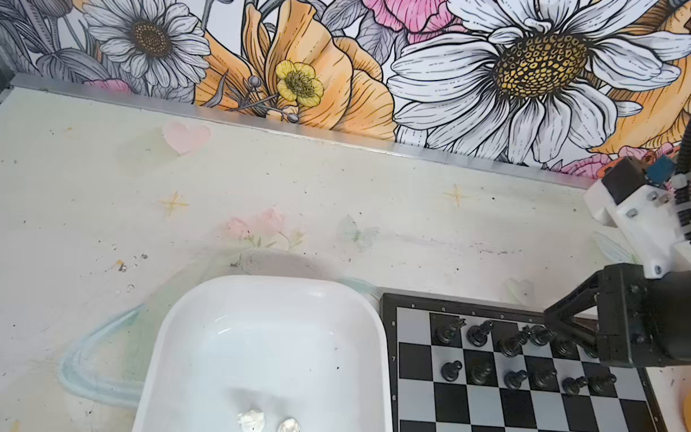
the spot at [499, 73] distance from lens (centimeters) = 46.4
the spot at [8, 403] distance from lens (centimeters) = 29.5
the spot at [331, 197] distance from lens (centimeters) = 45.7
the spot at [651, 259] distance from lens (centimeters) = 25.3
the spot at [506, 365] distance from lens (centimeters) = 34.5
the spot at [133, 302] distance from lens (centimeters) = 35.2
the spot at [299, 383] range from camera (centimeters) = 32.5
